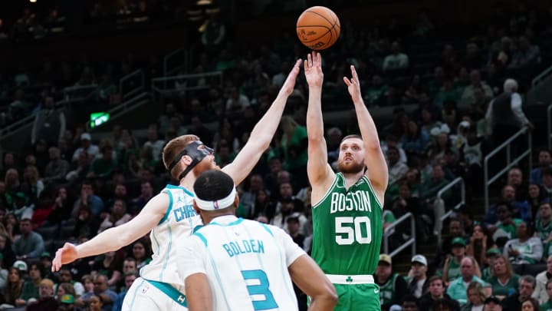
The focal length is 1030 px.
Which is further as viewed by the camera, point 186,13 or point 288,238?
point 186,13

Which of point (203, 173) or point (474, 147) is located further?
point (474, 147)

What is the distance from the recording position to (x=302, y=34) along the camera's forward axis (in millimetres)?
9672

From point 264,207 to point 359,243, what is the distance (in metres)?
8.76

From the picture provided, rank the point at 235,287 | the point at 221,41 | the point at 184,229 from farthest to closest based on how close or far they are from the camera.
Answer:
the point at 221,41 → the point at 184,229 → the point at 235,287

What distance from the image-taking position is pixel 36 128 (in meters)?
24.8

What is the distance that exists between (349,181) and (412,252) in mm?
7863

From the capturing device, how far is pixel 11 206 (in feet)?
70.0

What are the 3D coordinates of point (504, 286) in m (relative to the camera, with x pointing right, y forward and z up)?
(3.04, 13.73, -1.75)

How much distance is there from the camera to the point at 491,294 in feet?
44.2

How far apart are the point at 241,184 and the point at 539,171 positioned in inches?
214

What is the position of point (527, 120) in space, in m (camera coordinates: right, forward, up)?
(4.44, 18.20, 0.62)

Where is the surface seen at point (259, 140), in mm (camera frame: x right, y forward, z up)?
(-119, 7457, 111)

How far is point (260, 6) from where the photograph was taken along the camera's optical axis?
29.2m

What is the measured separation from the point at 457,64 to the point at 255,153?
1421 centimetres

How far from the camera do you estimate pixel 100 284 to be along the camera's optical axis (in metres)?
16.0

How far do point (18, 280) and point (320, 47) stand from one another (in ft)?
31.2

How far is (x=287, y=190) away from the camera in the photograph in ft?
56.3

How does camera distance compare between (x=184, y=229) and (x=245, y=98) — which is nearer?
(x=184, y=229)

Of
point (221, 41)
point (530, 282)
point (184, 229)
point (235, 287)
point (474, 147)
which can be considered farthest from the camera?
point (221, 41)

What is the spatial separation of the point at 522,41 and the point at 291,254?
16.2 m

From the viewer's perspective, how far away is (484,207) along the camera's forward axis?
1761 centimetres

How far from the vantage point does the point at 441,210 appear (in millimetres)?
16734
